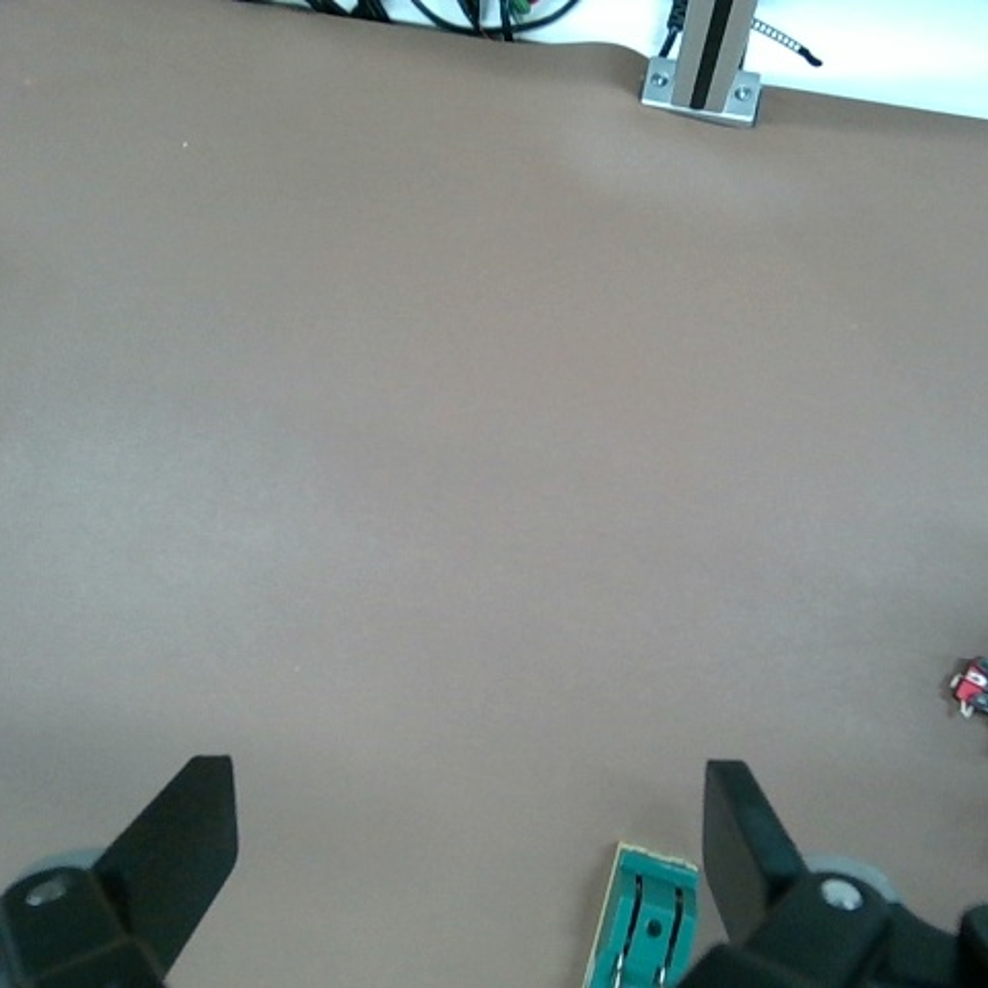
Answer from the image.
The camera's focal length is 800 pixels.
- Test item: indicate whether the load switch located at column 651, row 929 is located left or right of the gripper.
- Right
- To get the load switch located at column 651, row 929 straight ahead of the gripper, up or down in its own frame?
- Down
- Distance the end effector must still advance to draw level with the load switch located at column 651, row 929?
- 9.0 in
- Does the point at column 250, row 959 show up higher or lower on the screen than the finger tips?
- Lower
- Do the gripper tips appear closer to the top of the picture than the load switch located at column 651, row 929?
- Yes
